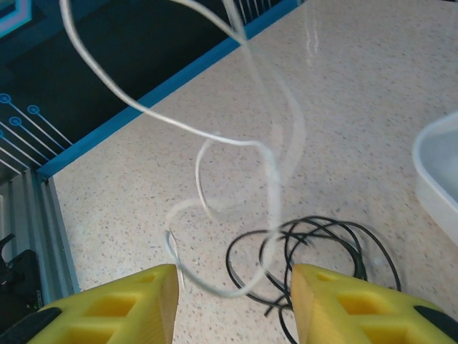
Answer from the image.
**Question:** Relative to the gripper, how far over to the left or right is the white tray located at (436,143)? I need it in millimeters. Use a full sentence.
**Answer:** Taken left-right from the claw, the white tray located at (436,143) is located 196 millimeters to the right.

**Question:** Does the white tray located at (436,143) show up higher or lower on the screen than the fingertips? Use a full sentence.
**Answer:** The white tray located at (436,143) is higher in the picture.

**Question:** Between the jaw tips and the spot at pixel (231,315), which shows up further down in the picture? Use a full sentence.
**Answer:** In the picture, the spot at pixel (231,315) appears further down.

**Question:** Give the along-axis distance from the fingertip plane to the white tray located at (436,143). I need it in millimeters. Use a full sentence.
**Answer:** Along the gripper's pointing direction, the white tray located at (436,143) lies ahead of the fingertips by 184 millimeters.

